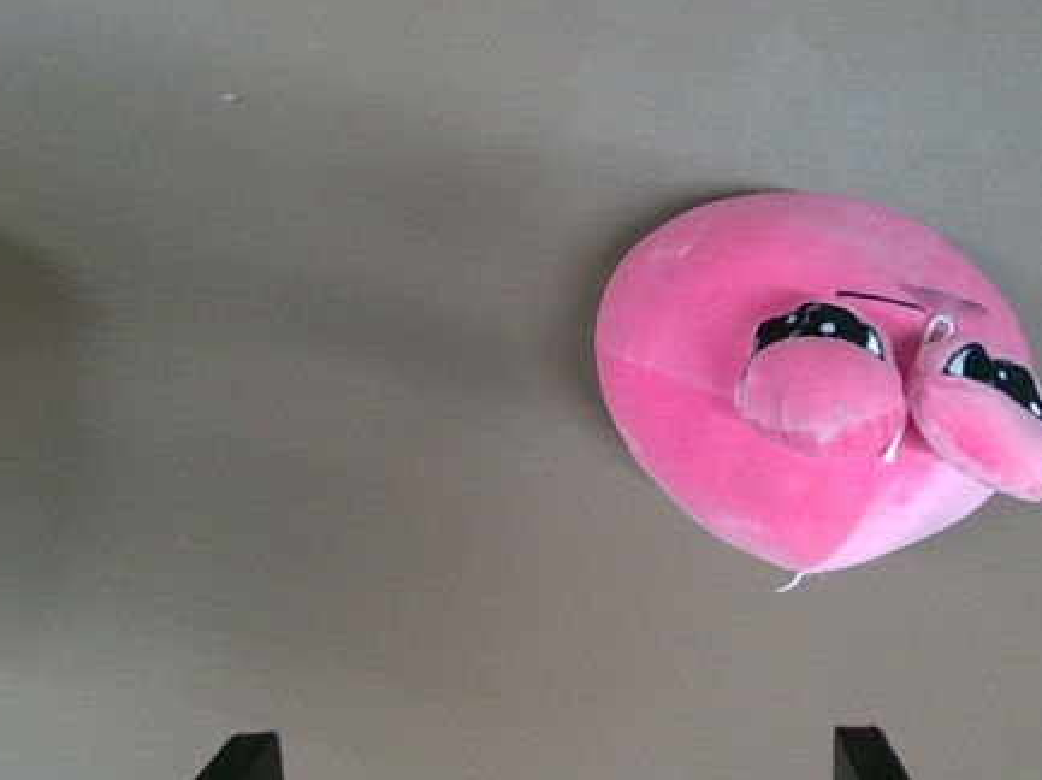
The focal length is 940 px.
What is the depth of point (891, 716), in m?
0.527
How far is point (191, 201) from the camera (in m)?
0.463
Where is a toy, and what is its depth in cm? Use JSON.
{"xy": [816, 374], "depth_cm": 27.9}
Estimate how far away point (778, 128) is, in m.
0.444
